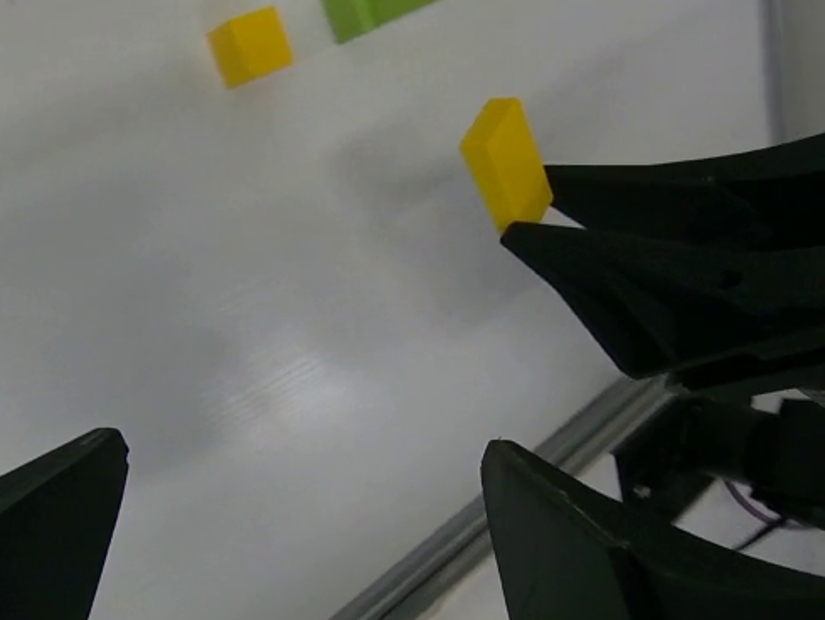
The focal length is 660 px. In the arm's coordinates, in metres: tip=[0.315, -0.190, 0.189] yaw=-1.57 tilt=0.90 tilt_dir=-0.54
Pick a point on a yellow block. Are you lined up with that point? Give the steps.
Yellow block: at (500, 154)
Where the gripper would land if lowered straight down: (103, 361)
Offset right in the picture ~ 0.107 m
Offset up in the picture ~ 0.081 m
Picture right, in the arm's axes = (cos(yaw), sin(yaw)) = (cos(-1.57), sin(-1.57)) = (0.001, -1.000)
Picture up, in the arm's axes = (-sin(yaw), cos(yaw)) = (1.000, 0.001)
Move = offset right * picture right + offset up * picture up = 0.107 * (0.001, -1.000) + 0.081 * (1.000, 0.001) = (0.081, -0.107) m
New position = tip + move = (0.315, -0.190) + (0.081, -0.107) = (0.396, -0.297) m
Length of the move = sqrt(0.081**2 + (-0.107)**2) = 0.134 m
Lined up (within 0.02 m)? 0.134 >= 0.02, so no
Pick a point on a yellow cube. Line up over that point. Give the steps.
Yellow cube: at (250, 44)
Where the gripper would land if lowered straight down: (103, 361)
Offset right in the picture ~ 0.061 m
Offset up in the picture ~ 0.138 m
Picture right, in the arm's axes = (cos(yaw), sin(yaw)) = (cos(-1.57), sin(-1.57)) = (0.001, -1.000)
Picture up, in the arm's axes = (-sin(yaw), cos(yaw)) = (1.000, 0.001)
Move = offset right * picture right + offset up * picture up = 0.061 * (0.001, -1.000) + 0.138 * (1.000, 0.001) = (0.138, -0.061) m
New position = tip + move = (0.315, -0.190) + (0.138, -0.061) = (0.453, -0.251) m
Length of the move = sqrt(0.138**2 + (-0.061)**2) = 0.151 m
Lined up before the move (within 0.02 m)? 0.151 >= 0.02, so no
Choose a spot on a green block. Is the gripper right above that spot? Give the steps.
Green block: at (347, 5)
Where the gripper would land if lowered straight down: (103, 361)
Offset right in the picture ~ 0.116 m
Offset up in the picture ~ 0.167 m
Picture right, in the arm's axes = (cos(yaw), sin(yaw)) = (cos(-1.57), sin(-1.57)) = (0.001, -1.000)
Picture up, in the arm's axes = (-sin(yaw), cos(yaw)) = (1.000, 0.001)
Move = offset right * picture right + offset up * picture up = 0.116 * (0.001, -1.000) + 0.167 * (1.000, 0.001) = (0.167, -0.116) m
New position = tip + move = (0.315, -0.190) + (0.167, -0.116) = (0.482, -0.306) m
Length of the move = sqrt(0.167**2 + (-0.116)**2) = 0.203 m
Lined up (within 0.02 m)? 0.203 >= 0.02, so no
